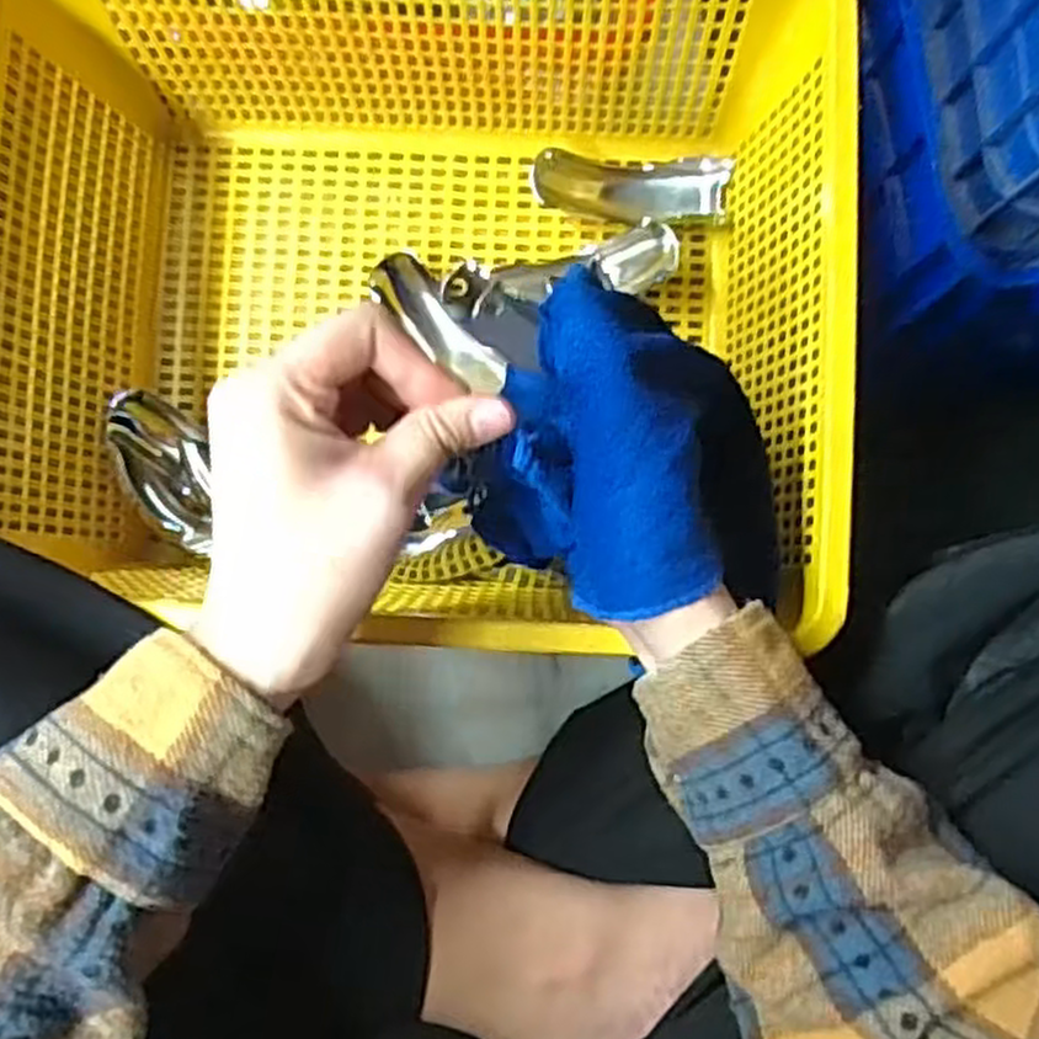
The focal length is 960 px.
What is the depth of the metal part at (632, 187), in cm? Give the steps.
Edges: (531, 183), (726, 194)
Physical size ~ 10.6 cm
Apparent size = sqrt((726 - 531)**2 + (194 - 183)**2) = 195 px
Depth = focal length * physical size / apparent size = 960 * 10.6 / 195 = 52.2 cm
